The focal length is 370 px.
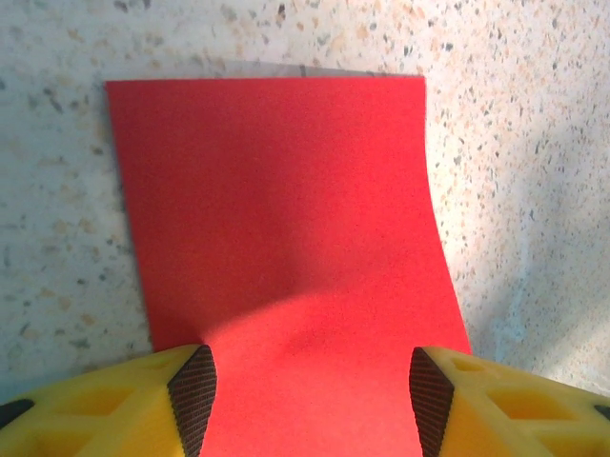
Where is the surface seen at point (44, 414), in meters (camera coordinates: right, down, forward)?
(-0.043, 0.031, 0.060)

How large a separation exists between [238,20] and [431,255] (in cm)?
10.2

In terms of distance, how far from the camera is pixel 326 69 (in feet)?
0.317

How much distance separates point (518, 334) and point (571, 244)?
2.63 inches

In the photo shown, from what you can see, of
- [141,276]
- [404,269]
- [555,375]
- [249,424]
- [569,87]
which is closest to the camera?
[141,276]

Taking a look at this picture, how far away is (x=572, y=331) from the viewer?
0.252m

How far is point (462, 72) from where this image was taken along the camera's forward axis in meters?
0.129

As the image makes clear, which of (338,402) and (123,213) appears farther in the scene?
(338,402)

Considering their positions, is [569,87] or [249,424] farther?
[569,87]

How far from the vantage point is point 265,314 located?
0.331 ft

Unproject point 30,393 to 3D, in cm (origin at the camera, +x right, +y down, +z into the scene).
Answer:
(-5.0, 3.0, 6.6)

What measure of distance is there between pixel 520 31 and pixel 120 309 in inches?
6.66

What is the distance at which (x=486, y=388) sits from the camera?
0.068 meters

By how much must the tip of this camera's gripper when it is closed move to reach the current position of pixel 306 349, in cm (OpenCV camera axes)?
(-0.1, 0.3, 1.9)

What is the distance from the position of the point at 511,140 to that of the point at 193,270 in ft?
0.465

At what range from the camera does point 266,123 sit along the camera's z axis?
89 millimetres

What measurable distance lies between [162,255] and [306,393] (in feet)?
0.215

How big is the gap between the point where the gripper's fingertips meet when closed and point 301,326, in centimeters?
1.7

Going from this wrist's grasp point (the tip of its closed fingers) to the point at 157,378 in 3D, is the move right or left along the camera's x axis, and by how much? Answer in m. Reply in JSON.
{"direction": "left", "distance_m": 0.030}

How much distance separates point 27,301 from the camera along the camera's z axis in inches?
2.73

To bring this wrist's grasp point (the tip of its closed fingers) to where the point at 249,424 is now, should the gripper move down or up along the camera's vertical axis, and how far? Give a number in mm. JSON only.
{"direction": "down", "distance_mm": 22}

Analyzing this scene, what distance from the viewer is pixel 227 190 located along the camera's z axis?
0.087 metres

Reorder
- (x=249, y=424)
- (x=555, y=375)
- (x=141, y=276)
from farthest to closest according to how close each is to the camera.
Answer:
(x=555, y=375) > (x=249, y=424) > (x=141, y=276)

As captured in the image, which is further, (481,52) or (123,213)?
(481,52)

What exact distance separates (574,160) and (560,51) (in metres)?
0.061

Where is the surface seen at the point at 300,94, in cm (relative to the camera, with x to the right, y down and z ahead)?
(-0.1, -3.4, 9.3)

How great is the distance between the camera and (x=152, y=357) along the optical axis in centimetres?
8.0
